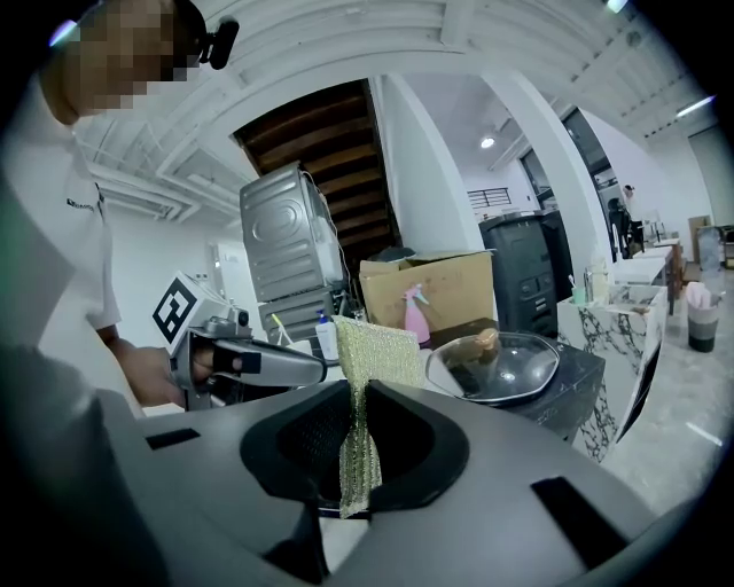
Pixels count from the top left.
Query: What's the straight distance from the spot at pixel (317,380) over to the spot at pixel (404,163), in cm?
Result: 183.2 centimeters
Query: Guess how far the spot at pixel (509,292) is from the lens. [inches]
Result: 35.7 inches
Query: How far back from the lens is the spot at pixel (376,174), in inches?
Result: 68.0 inches
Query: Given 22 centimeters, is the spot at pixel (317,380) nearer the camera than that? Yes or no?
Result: Yes
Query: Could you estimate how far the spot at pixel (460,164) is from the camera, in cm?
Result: 317.7 centimeters
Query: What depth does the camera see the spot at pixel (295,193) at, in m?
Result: 0.925 meters
